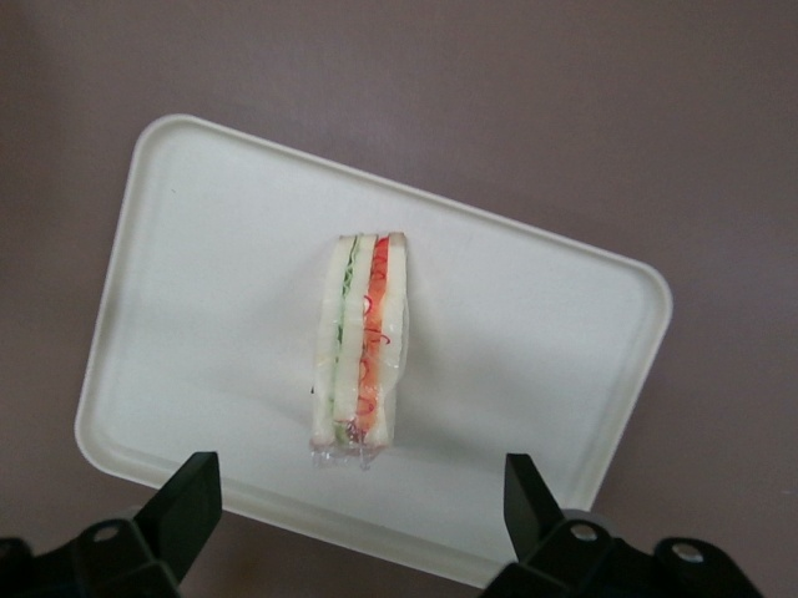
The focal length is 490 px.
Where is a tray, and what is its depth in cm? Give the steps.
Pixel: (539, 327)
Edge pixels: (106, 280), (615, 445)
Span in pixels = √((615 − 106)² + (445 − 280)²) = 535 px
Actual span ≈ 38.8 cm
Depth = focal length × actual span / span in pixels = 490 × 38.8 / 535 = 35.5 cm
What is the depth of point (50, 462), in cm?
37.0
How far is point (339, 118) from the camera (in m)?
0.328
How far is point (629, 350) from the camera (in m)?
0.345
